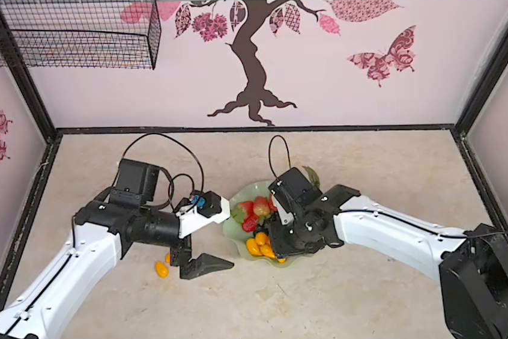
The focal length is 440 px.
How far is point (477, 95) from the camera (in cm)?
117.0
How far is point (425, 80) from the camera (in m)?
1.193
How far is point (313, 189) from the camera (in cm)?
73.9
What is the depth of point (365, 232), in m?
0.612
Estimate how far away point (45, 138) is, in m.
1.245
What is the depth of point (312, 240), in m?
0.762
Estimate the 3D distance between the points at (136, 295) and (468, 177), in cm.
87.1
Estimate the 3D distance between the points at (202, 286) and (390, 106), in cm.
73.1
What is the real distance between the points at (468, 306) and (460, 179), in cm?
72.3
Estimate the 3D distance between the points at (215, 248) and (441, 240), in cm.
56.3
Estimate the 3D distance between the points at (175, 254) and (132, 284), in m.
0.281
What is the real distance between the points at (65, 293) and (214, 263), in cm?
26.9
